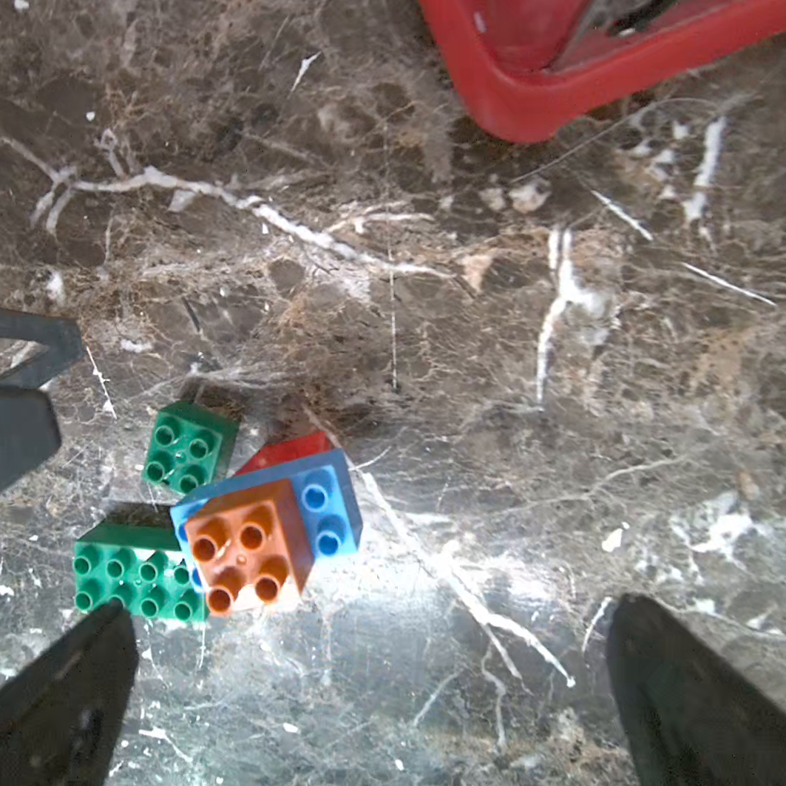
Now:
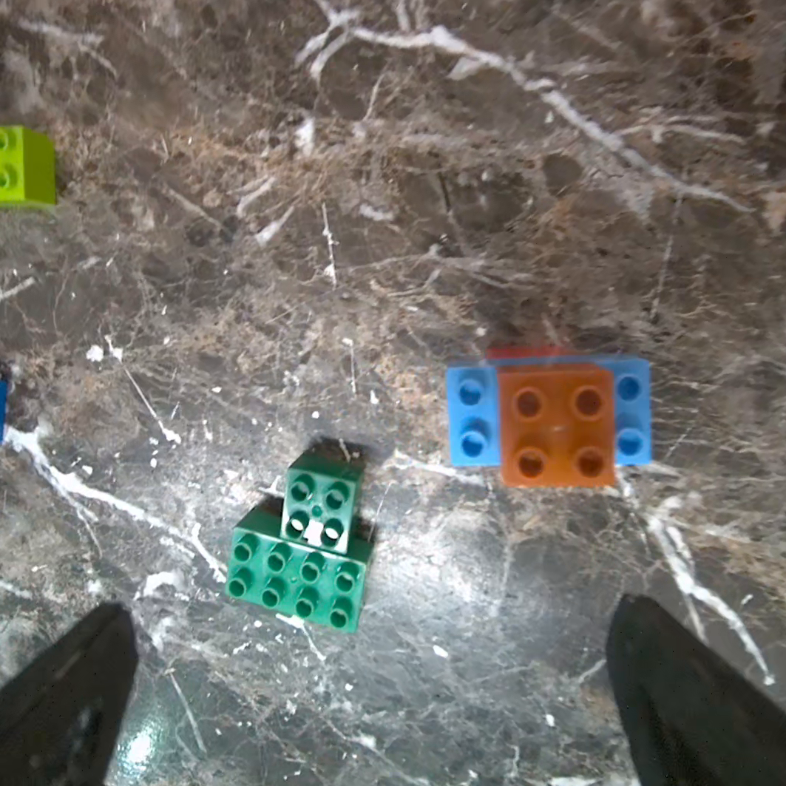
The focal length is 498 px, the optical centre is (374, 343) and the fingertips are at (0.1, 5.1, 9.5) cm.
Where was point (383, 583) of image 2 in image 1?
[225, 679]
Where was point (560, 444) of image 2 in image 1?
[240, 576]
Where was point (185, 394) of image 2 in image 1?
[7, 548]
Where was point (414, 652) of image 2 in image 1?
[268, 734]
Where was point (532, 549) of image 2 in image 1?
[346, 615]
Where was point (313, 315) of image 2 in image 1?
[103, 450]
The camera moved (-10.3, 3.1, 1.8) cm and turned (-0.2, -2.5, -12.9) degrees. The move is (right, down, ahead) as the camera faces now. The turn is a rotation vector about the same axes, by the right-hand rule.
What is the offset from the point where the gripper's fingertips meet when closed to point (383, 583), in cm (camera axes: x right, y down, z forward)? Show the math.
Same point in image 1: (225, 679)
Lens distortion: small
With the camera's turn undone = (225, 679) rotated by (0.2, 2.5, 12.9) degrees = (179, 633)
Disparity in x = 179 - 383 = -204 px
Pixels from centre = 179 - 374 = -195 px
Depth = (focal length * move right - pixels from centre * move ahead) / disparity = (498 * (-10.3) - (-195) * 1.8) / (-204) = (-5129.4 - (-351)) / (-204) = -4778.4 / (-204) = 23.4 cm
Right of the camera: about 0.4 cm
Down from the camera: about 10.5 cm
From the fingertips = (right, down, depth) - fingertips = (0.4, 10.5, 23.4) - (0.1, 5.1, 9.5) = (0.3, 5.4, 13.9) cm
If I closed now, would that point be between the fingertips? no
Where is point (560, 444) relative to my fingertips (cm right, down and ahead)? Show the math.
Same point in image 1: (240, 576)
Lens distortion: small
With the camera's turn undone = (240, 576) rotated by (0.2, 2.5, 12.9) degrees = (216, 538)
Disparity in x = 216 - 560 = -344 px
Pixels from centre = 216 - 374 = -158 px
Depth = (focal length * move right - pixels from centre * move ahead) / disparity = (498 * (-10.3) - (-158) * 1.8) / (-344) = (-5129.4 - (-284.4)) / (-344) = -4845 / (-344) = 14.1 cm
Right of the camera: about 5.3 cm
Down from the camera: about 2.7 cm
From the fingertips = (right, down, depth) - fingertips = (5.3, 2.7, 14.1) - (0.1, 5.1, 9.5) = (5.2, -2.4, 4.6) cm
If I closed now, would that point be between the fingertips? no
